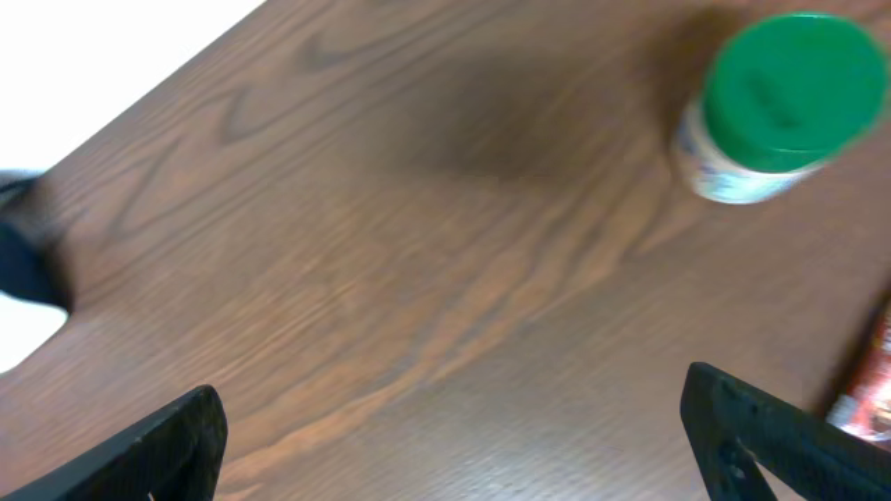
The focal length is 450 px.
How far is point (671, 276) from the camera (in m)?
0.268
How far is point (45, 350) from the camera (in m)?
0.380
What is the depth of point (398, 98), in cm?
33.9
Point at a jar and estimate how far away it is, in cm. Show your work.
Pixel: (787, 105)
Edge pixels: (726, 46), (825, 165)
Size in the image = sqrt((825 - 726)**2 + (165 - 46)**2) = 155 px
Real size ~ 7.0 cm
Distance from the camera = focal length * real size / size in the image = 450 * 7.0 / 155 = 20.3 cm
